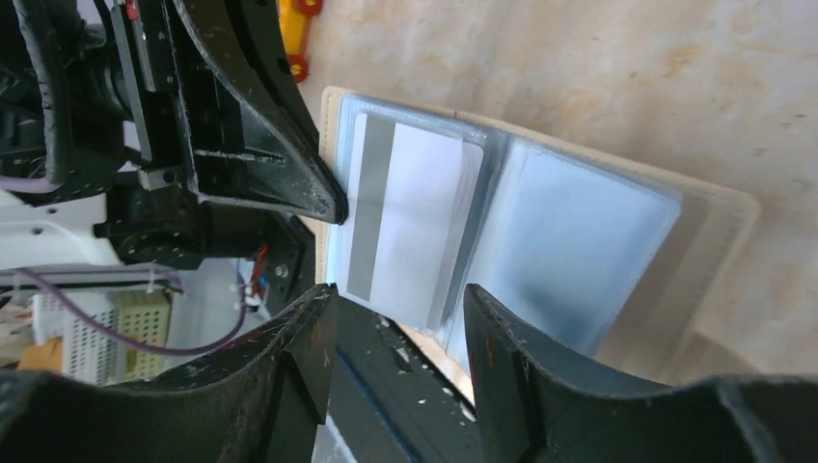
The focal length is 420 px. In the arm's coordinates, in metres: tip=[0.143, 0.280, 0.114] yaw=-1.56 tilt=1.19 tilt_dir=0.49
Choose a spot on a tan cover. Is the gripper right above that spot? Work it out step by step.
Tan cover: at (642, 349)
Going straight down, the gripper lands at: (548, 287)
Gap right in the picture ~ 0.044 m
Gap up in the picture ~ -0.026 m
Picture right, in the arm's axes = (cos(yaw), sin(yaw)) = (cos(-1.56), sin(-1.56)) = (0.011, -1.000)
Picture up, in the arm's axes = (-sin(yaw), cos(yaw)) = (1.000, 0.011)
Move = gap right * picture right + gap up * picture up = 0.044 * (0.011, -1.000) + (-0.026) * (1.000, 0.011) = (-0.026, -0.044) m
New position = tip + move = (0.143, 0.280) + (-0.026, -0.044) = (0.117, 0.236) m
Distance to move = sqrt((-0.026)**2 + (-0.044)**2) = 0.051 m
Lined up (within 0.02 m)? 0.051 >= 0.02, so no
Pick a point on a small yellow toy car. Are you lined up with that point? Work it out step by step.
Small yellow toy car: at (293, 23)
Going straight down, the gripper lands at: (548, 287)
Gap right in the picture ~ -0.243 m
Gap up in the picture ~ 0.247 m
Picture right, in the arm's axes = (cos(yaw), sin(yaw)) = (cos(-1.56), sin(-1.56)) = (0.011, -1.000)
Picture up, in the arm's axes = (-sin(yaw), cos(yaw)) = (1.000, 0.011)
Move = gap right * picture right + gap up * picture up = -0.243 * (0.011, -1.000) + 0.247 * (1.000, 0.011) = (0.244, 0.246) m
New position = tip + move = (0.143, 0.280) + (0.244, 0.246) = (0.387, 0.526) m
Distance to move = sqrt(0.244**2 + 0.246**2) = 0.346 m
Lined up (within 0.02 m)? 0.346 >= 0.02, so no
